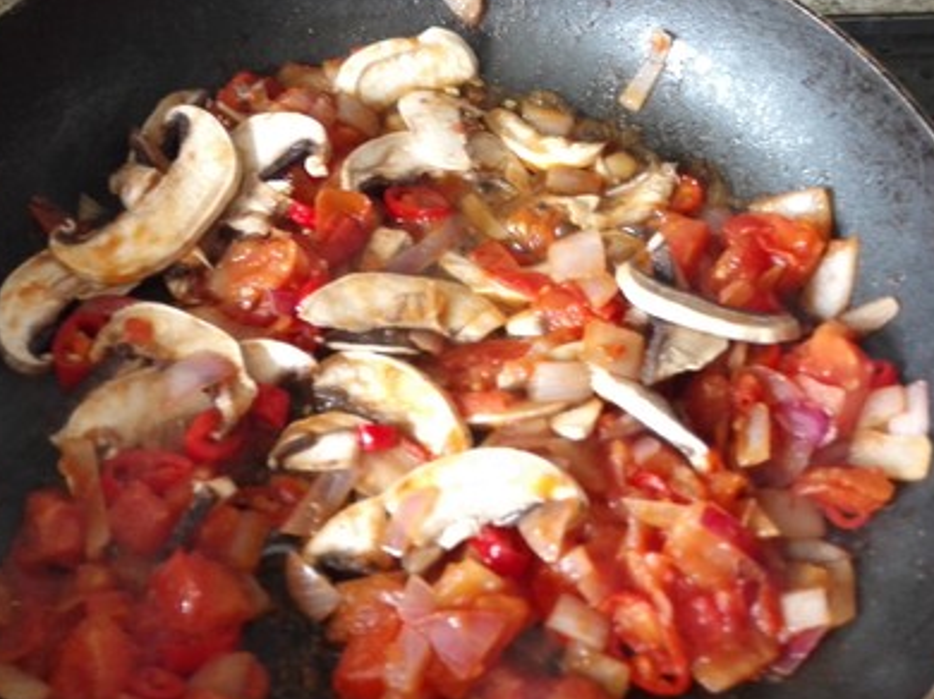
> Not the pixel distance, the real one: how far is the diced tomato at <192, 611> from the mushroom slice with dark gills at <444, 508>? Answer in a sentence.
From the diced tomato at <192, 611> to the mushroom slice with dark gills at <444, 508> it is 5.4cm.
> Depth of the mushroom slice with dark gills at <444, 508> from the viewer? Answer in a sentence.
From where the picture was taken, the mushroom slice with dark gills at <444, 508> is about 42.7cm away.
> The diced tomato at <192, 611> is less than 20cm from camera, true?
No.
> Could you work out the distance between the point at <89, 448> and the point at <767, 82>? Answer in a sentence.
The direct distance between the point at <89, 448> and the point at <767, 82> works out to 17.0cm.
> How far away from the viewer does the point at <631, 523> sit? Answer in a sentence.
From where the picture was taken, the point at <631, 523> is about 42.8cm away.
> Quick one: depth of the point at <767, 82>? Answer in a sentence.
The distance from the camera to the point at <767, 82> is 47.4cm.
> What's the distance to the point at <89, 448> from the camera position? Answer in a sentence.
Relative to the camera, the point at <89, 448> sits at a depth of 43.4cm.
